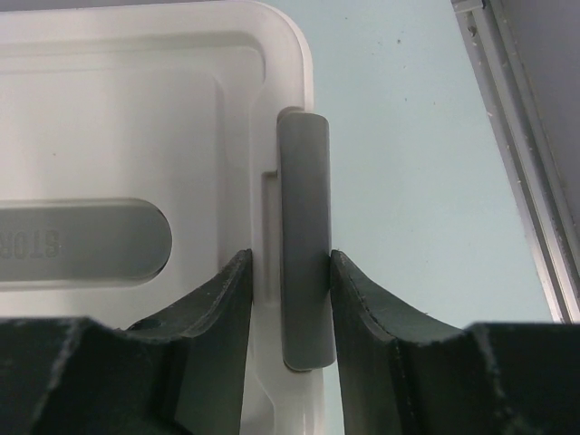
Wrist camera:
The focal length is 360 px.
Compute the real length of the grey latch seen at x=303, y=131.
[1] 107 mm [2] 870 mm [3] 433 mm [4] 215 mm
[1] 107 mm
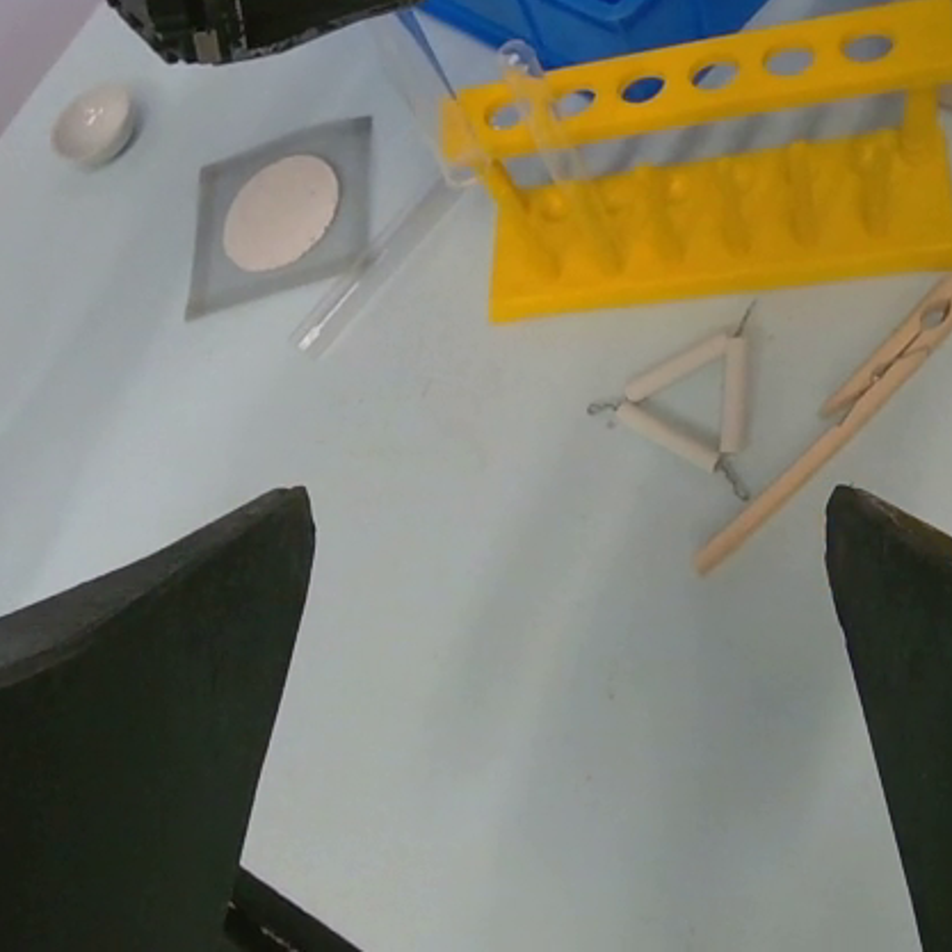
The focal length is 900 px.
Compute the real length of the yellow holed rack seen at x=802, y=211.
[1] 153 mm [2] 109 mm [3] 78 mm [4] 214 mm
[4] 214 mm
